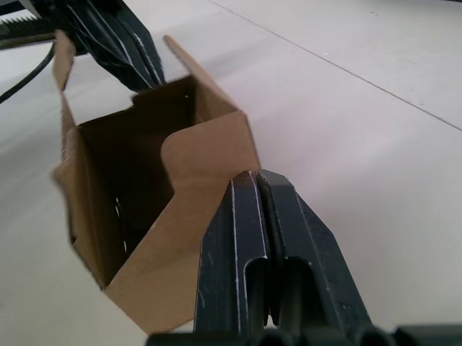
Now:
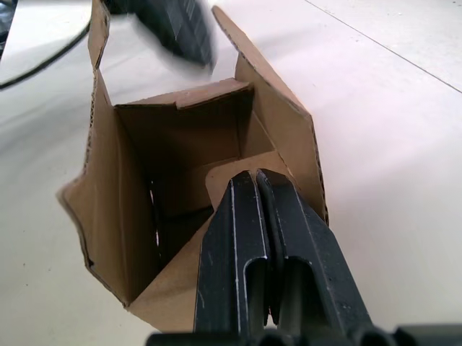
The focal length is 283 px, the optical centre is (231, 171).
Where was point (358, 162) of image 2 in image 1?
[300, 157]
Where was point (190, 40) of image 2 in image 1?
[134, 71]
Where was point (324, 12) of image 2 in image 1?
[263, 29]
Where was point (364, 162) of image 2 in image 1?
[304, 157]
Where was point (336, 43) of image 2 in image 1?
[275, 56]
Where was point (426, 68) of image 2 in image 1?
[352, 70]
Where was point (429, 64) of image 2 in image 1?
[354, 66]
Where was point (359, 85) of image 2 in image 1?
[297, 91]
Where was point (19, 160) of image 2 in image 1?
out of view
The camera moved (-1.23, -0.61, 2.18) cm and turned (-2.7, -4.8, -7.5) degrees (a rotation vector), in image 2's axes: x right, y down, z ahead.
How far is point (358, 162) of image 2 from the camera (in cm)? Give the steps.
Match in image 1: (300, 157)
Lens distortion: small
With the camera's turn undone = (300, 157) rotated by (2.7, 4.8, 7.5) degrees = (328, 154)
Shift in x = 328 − 358 = -30 px
Pixels from centre = 328 − 231 = 97 px
Depth = (focal length × move right − pixels from centre × move ahead) / shift = (283 × (-1.23) − 97 × 2.18) / (-30) = (-348.09 − 211.46) / (-30) = -559.55 / (-30) = 18.7 cm
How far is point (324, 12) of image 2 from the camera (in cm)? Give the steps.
Match in image 1: (263, 29)
Lens distortion: small
With the camera's turn undone = (263, 29) rotated by (2.7, 4.8, 7.5) degrees = (308, 17)
Shift in x = 308 − 324 = -16 px
Pixels from centre = 308 − 231 = 77 px
Depth = (focal length × move right − pixels from centre × move ahead) / shift = (283 × (-1.23) − 77 × 2.18) / (-16) = (-348.09 − 167.86) / (-16) = -515.95 / (-16) = 32.2 cm
